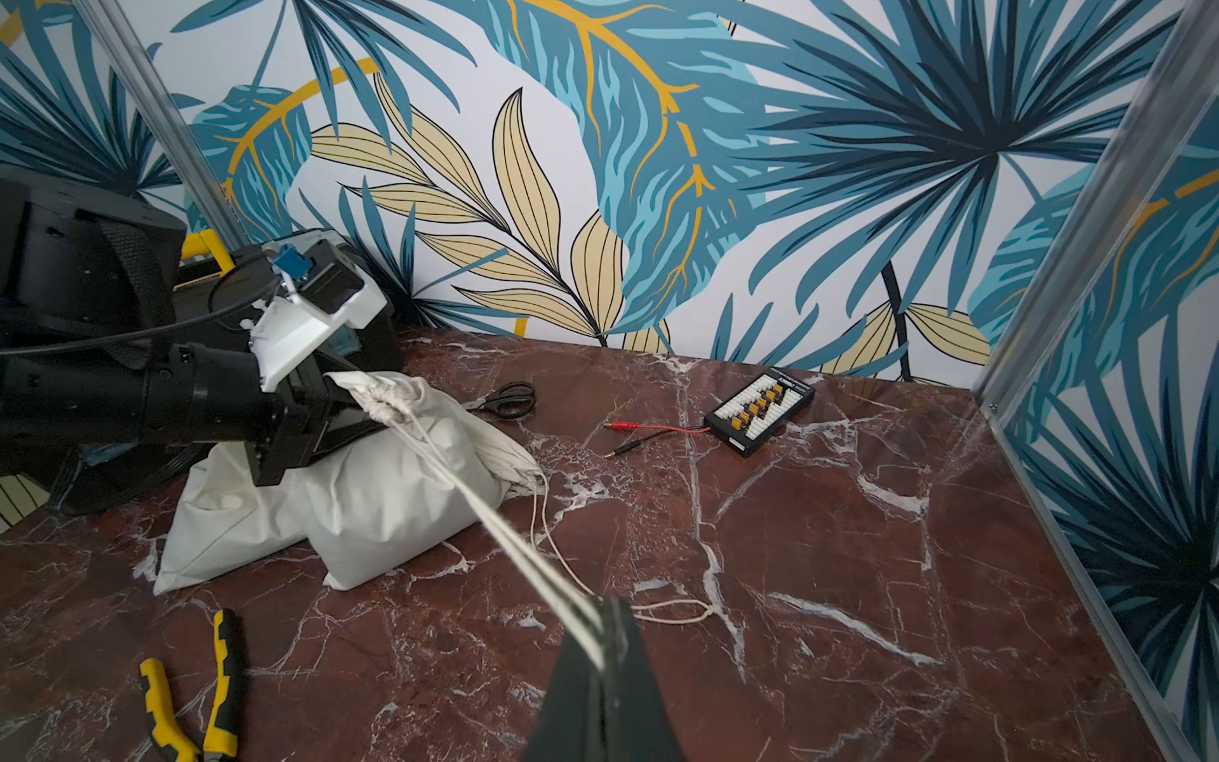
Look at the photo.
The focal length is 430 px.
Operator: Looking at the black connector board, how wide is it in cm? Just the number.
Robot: 6.7
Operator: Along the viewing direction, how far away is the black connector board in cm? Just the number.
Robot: 54.6
